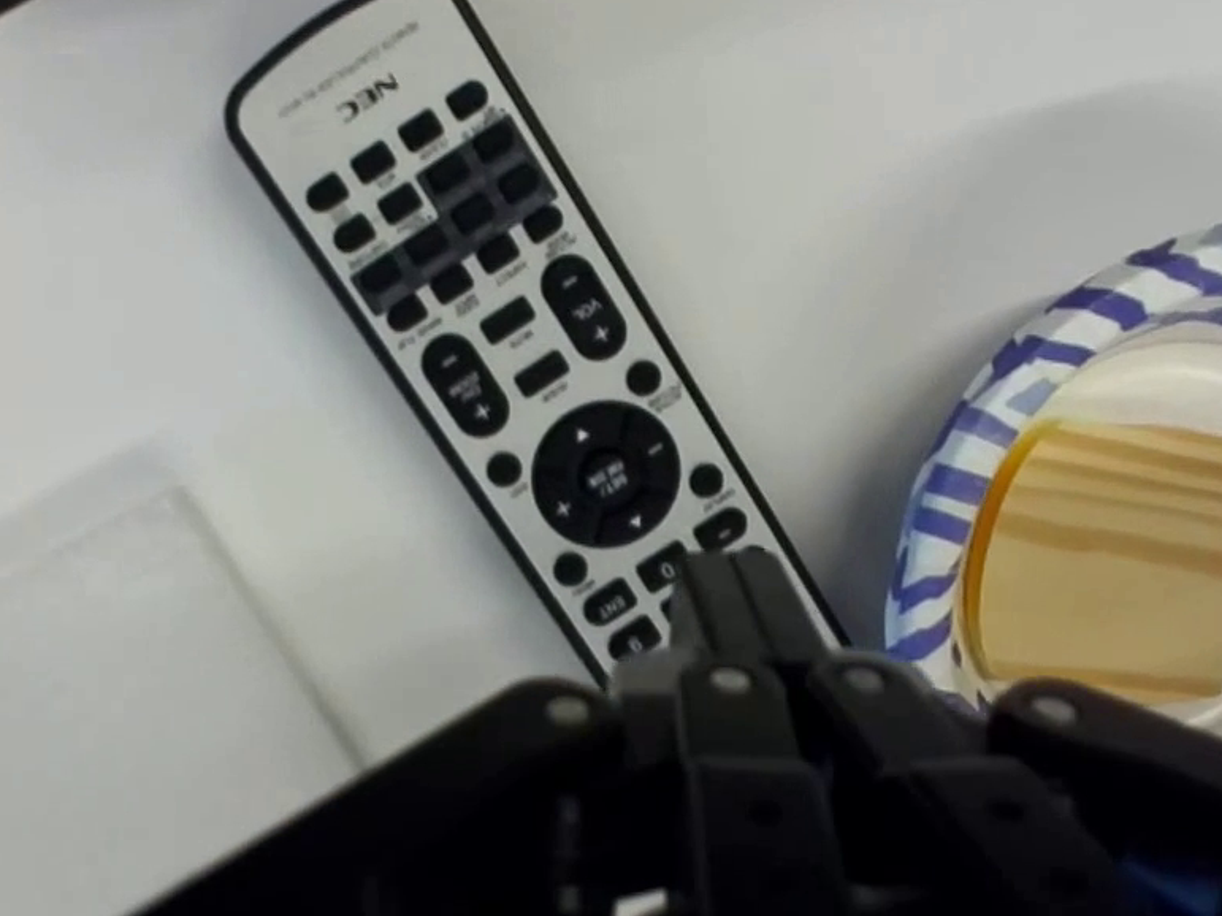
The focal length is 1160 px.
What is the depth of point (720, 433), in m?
0.234
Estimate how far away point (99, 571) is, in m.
0.243
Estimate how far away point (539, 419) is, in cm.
22.9
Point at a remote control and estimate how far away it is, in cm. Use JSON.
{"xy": [387, 135], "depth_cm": 21.8}
